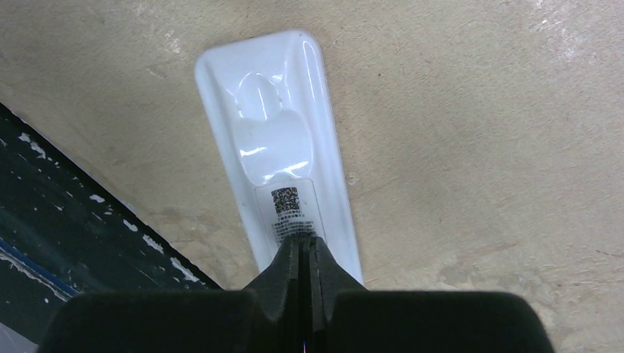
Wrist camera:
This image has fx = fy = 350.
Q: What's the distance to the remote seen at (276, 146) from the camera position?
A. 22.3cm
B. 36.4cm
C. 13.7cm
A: C
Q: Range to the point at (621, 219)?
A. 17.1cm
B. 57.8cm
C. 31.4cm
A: A
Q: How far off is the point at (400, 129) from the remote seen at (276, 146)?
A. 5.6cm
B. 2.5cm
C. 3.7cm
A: A
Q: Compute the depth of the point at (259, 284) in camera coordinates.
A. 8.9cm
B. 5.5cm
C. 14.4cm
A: A
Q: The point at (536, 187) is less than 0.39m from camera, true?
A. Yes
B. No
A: A
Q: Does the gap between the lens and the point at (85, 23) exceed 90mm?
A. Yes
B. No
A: A
